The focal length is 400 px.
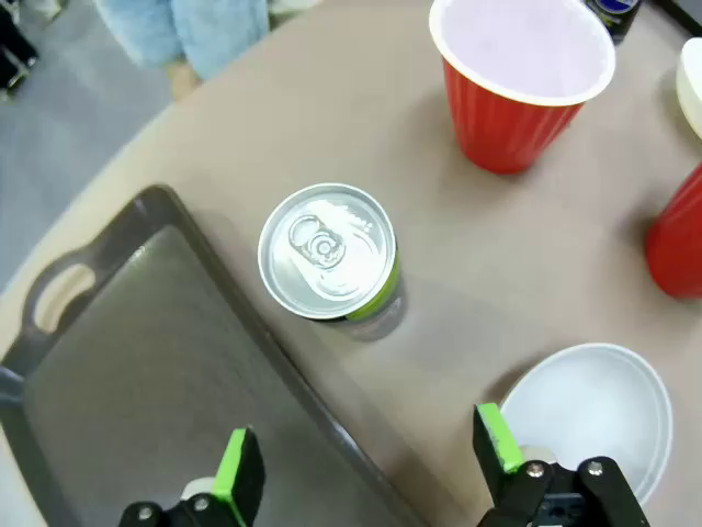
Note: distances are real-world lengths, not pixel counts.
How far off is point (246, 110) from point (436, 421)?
0.823 feet

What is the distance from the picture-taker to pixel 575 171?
0.821 ft

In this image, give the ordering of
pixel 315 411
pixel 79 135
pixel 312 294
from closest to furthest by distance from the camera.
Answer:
1. pixel 312 294
2. pixel 315 411
3. pixel 79 135

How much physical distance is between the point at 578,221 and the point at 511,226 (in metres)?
0.054

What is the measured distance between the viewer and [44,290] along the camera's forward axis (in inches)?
10.34

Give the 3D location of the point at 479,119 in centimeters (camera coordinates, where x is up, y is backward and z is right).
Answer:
(8.3, -19.7, 7.5)

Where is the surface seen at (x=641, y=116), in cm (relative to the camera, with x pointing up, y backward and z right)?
(13.5, -25.8, 26.0)

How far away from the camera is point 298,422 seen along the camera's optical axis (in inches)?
8.95

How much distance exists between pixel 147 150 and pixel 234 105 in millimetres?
76

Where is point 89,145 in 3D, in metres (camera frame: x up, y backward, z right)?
(0.467, -1.212, -0.933)

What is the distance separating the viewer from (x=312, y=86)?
0.275m

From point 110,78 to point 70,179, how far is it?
1.477 feet

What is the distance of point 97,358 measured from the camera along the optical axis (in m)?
0.246

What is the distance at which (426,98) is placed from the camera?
0.268m

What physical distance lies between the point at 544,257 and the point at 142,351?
275 millimetres

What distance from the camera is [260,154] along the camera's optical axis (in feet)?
0.872

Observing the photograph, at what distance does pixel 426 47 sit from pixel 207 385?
0.295m

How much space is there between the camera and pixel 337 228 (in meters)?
0.150

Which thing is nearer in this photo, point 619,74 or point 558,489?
point 558,489

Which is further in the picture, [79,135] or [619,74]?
[79,135]

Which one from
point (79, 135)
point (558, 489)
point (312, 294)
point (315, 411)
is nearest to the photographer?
point (558, 489)

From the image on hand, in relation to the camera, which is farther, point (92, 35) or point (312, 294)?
point (92, 35)

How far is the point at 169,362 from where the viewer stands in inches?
9.30
